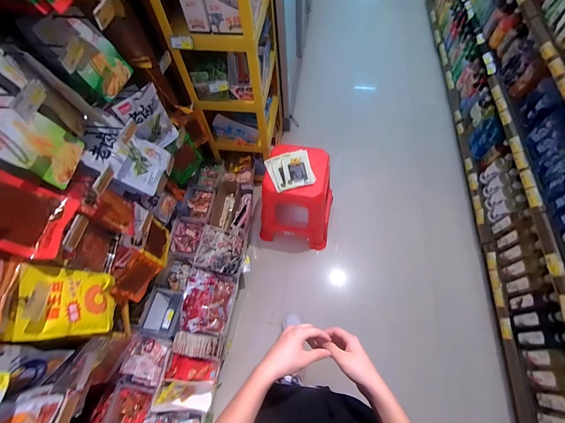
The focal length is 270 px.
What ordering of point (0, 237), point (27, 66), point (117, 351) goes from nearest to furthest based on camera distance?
point (0, 237) → point (27, 66) → point (117, 351)

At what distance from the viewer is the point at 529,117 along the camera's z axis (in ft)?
4.30

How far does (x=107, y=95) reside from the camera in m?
0.90

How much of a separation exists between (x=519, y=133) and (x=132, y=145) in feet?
5.79

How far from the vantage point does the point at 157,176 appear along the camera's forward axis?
1.05 meters

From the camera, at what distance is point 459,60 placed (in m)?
2.00

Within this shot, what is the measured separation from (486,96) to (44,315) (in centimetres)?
231.3

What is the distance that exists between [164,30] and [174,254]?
100.0 cm

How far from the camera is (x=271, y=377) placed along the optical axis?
17.47 inches

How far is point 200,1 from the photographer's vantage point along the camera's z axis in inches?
37.34

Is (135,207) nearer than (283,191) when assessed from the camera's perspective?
Yes

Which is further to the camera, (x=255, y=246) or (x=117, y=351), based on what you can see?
(x=255, y=246)

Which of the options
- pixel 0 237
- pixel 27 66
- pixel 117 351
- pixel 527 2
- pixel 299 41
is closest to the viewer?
pixel 0 237

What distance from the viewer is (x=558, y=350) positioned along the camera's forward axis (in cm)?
103.0

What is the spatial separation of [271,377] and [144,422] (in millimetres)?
938

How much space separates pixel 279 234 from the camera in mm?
1594

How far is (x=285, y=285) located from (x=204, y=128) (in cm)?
101.2

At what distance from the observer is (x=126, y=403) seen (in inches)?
43.41

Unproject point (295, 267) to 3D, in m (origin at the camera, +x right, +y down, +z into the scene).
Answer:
(0.080, 0.353, 1.676)

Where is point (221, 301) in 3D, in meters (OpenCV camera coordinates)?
(-0.293, 0.434, 1.279)

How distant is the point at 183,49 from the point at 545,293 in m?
1.77

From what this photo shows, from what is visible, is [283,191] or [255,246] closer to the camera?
[283,191]

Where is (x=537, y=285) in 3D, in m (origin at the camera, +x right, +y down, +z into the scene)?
(1.095, 0.321, 1.148)
